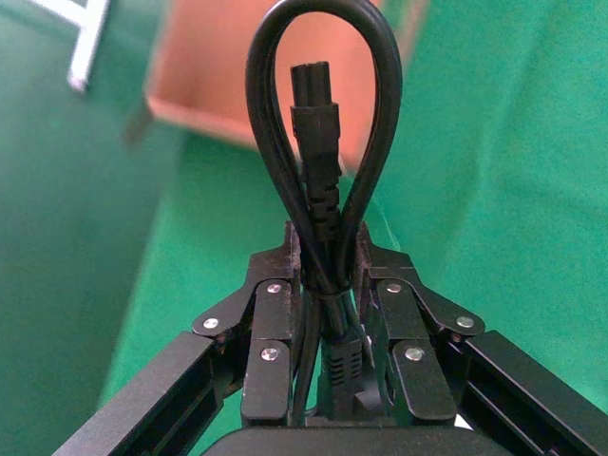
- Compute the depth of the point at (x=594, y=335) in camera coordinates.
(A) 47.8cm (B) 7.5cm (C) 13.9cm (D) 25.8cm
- (D)
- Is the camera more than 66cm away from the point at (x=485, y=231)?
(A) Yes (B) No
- (B)
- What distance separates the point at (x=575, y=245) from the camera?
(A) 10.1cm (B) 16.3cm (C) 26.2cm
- (C)
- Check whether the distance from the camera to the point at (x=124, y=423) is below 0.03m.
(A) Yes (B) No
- (B)
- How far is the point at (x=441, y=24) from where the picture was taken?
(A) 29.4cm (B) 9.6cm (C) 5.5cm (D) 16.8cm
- (A)
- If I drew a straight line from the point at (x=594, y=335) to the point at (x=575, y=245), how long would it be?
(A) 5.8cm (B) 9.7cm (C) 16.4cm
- (A)
